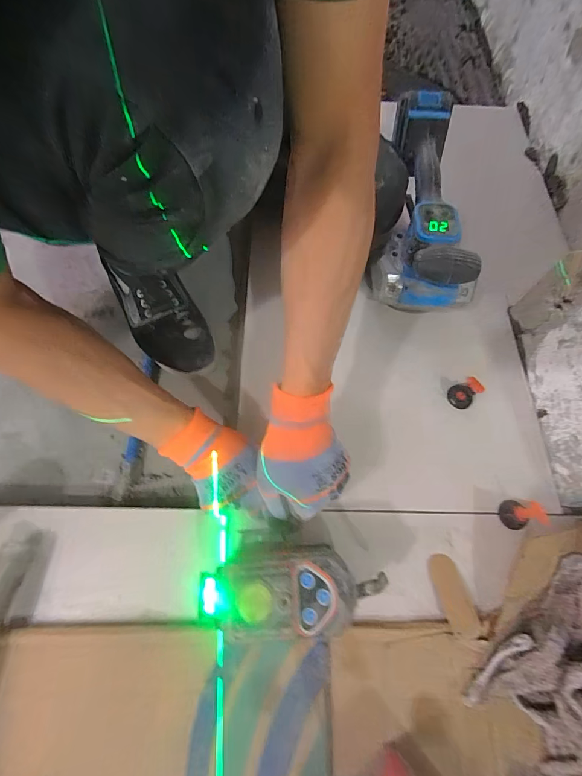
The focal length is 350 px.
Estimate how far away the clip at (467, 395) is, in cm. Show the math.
Edges: (450, 405), (477, 379)
Physical size ≈ 4.9 cm
Apparent size = √((477 − 450)² + (405 − 379)²) = 37 px
Distance = focal length × physical size / apparent size = 350 × 4.9 / 37 = 46.4 cm
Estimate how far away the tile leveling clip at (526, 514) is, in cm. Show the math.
Edges: (498, 515), (547, 515)
Physical size ≈ 5.6 cm
Apparent size = 547 − 498 = 49 px
Distance = focal length × physical size / apparent size = 350 × 5.6 / 49 = 40.0 cm
